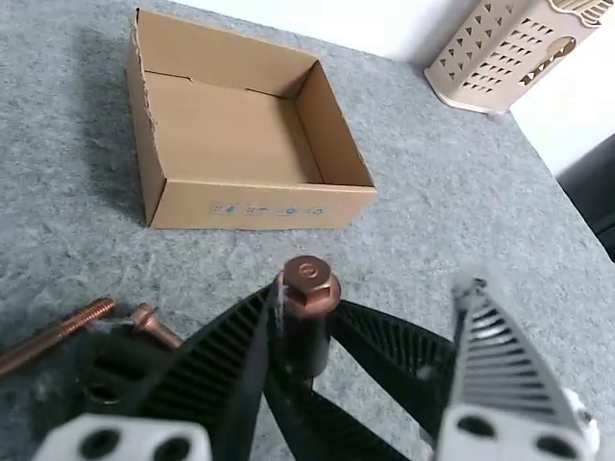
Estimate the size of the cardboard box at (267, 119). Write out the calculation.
True span ≈ 15.9 cm
Endpoints: (134, 119), (343, 119)
Span in pixels = 343 - 134 = 209 px
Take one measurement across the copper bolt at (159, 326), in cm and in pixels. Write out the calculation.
True span ≈ 2.5 cm
Endpoints: (132, 314), (176, 334)
Span in pixels = sqrt((176 - 132)^2 + (334 - 314)^2) = 48 px
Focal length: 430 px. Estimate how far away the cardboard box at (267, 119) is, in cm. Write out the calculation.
Depth = focal length * true span / span in pixels = 430 * 15.9 / 209 = 32.7 cm
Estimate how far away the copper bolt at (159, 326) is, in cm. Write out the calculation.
Depth = focal length * true span / span in pixels = 430 * 2.5 / 48 = 22.4 cm
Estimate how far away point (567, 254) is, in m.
0.50
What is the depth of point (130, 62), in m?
0.31
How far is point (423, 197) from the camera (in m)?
0.43
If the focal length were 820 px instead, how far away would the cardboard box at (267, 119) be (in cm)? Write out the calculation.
Depth = focal length * true span / span in pixels = 820 * 15.9 / 209 = 62.4 cm
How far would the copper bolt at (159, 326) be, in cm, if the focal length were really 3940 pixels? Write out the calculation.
Depth = focal length * true span / span in pixels = 3940 * 2.5 / 48 = 205.2 cm
